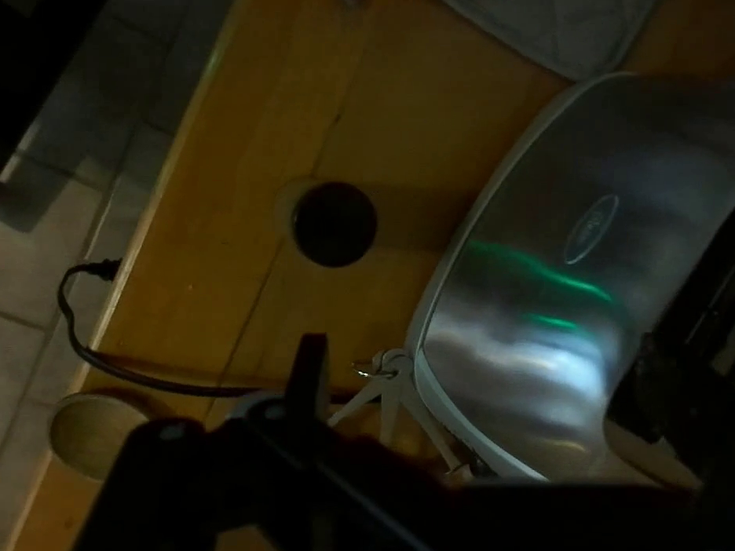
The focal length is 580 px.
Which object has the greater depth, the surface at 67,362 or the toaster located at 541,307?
surface at 67,362
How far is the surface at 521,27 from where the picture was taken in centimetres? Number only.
39.0
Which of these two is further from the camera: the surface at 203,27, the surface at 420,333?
surface at 203,27
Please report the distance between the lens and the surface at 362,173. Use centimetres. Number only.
38.7
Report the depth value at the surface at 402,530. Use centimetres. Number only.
7.8
